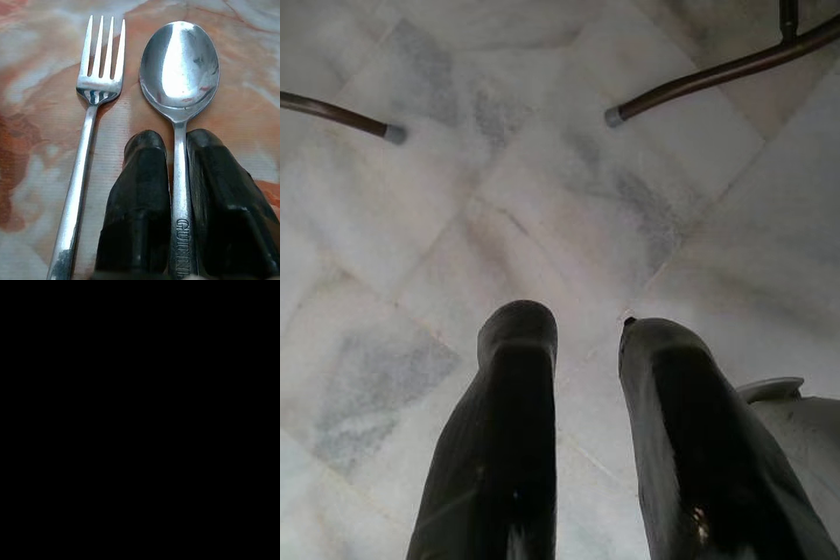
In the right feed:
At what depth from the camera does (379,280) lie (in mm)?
695

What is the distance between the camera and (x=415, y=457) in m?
0.68

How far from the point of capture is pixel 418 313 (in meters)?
0.69

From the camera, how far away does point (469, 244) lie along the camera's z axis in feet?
2.24

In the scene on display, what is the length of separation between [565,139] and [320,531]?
2.216ft

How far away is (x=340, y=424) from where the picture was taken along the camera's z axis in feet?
2.27

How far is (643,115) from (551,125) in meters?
0.13

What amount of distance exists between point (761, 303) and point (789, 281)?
46mm

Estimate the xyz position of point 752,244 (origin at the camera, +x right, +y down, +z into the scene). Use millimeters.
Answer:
(258, -48, 649)

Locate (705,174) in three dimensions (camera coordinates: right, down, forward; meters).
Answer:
(0.199, -0.145, 0.662)

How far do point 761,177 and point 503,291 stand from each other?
1.265 feet

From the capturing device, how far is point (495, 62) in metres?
0.70

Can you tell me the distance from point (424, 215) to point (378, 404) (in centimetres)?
28.4

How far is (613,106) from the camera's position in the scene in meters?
0.68

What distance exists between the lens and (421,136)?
2.311 ft

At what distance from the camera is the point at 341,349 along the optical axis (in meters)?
0.70

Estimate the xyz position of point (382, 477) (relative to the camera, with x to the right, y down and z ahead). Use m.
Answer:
(-0.258, 0.287, 0.682)

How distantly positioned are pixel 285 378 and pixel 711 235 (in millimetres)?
656

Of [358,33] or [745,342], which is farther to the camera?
[358,33]
